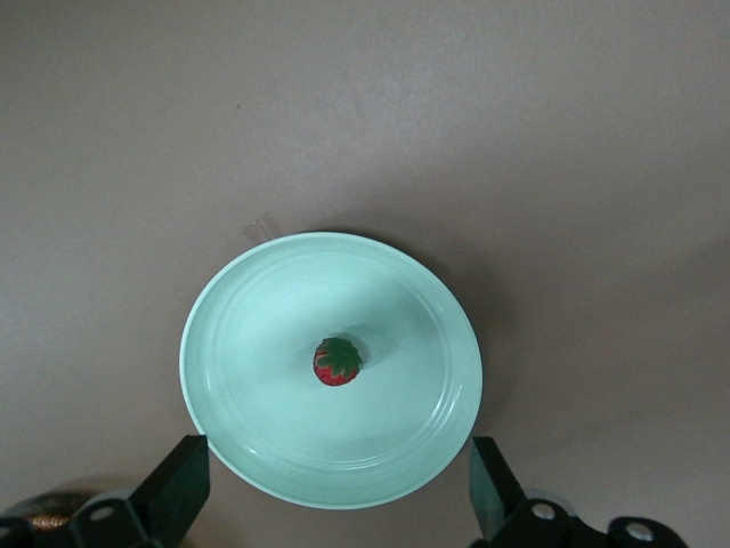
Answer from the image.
### Tell me if the spot at pixel (159, 70) is nearer to the camera than 4.5 in. (Y/N)
N

### Tell me if the spot at pixel (428, 420) is nearer to the camera than 30 in. (Y/N)
Y

### Tell me if the spot at pixel (573, 232) is nearer to the camera than 14 in. (Y/N)
Y

### Tell me if the spot at pixel (29, 33) is nearer to the camera than 7 in. (Y/N)
N

